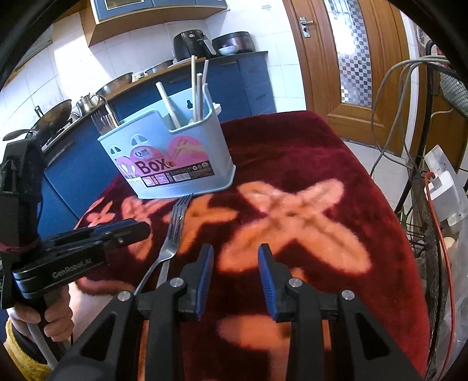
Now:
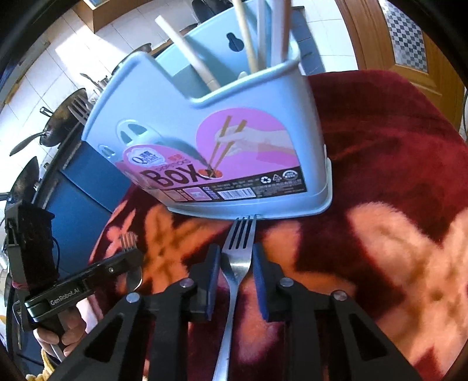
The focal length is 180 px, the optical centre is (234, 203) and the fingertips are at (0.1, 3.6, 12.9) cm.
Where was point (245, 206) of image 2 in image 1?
[185, 185]
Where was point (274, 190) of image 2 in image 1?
[199, 173]
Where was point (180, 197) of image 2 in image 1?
[151, 182]
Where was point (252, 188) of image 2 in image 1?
[189, 173]
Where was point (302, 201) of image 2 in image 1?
[213, 181]
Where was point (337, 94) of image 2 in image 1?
[259, 130]
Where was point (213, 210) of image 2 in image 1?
[168, 191]
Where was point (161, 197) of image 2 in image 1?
[138, 185]
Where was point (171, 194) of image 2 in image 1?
[146, 180]
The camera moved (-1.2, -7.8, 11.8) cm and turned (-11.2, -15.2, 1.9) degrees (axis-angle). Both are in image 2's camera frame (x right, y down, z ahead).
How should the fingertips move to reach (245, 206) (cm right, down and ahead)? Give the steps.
Same point in image 1: (185, 185)
Lens distortion: small
With the camera's turn undone = (185, 185) rotated by (11.2, 15.2, -1.9) degrees = (232, 150)
Parallax in y = 150 - 206 = -56 px
Pixels from centre = 150 - 203 = -53 px
Depth = (focal length × move down - pixels from centre × move ahead) / parallax = (180 × (-7.8) - (-53) × 11.8) / (-56) = (-1404 - (-625.4)) / (-56) = -778.6 / (-56) = 13.9 cm
Right of the camera = (x - centre x) × depth / focal length = (245 - 234) × 13.9 / 180 = 0.8 cm
Down from the camera = (y - centre y) × depth / focal length = (206 - 203) × 13.9 / 180 = 0.2 cm
From the fingertips = (right, down, depth) - fingertips = (0.8, 0.2, 13.9) - (0.1, 3.6, 12.9) = (0.7, -3.4, 1.0) cm
Between the fingers? no
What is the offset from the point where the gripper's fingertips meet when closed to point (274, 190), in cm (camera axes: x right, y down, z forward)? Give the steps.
Same point in image 1: (199, 173)
Lens distortion: small
With the camera's turn undone = (199, 173) rotated by (11.2, 15.2, -1.9) degrees = (245, 136)
Parallax in y = 136 - 190 = -54 px
Pixels from centre = 136 - 203 = -67 px
Depth = (focal length × move down - pixels from centre × move ahead) / parallax = (180 × (-7.8) - (-67) × 11.8) / (-54) = (-1404 - (-790.6)) / (-54) = -613.4 / (-54) = 11.4 cm
Right of the camera = (x - centre x) × depth / focal length = (274 - 234) × 11.4 / 180 = 2.5 cm
Down from the camera = (y - centre y) × depth / focal length = (190 - 203) × 11.4 / 180 = -0.8 cm
From the fingertips = (right, down, depth) - fingertips = (2.5, -0.8, 11.4) - (0.1, 3.6, 12.9) = (2.4, -4.4, -1.5) cm
Between the fingers? no
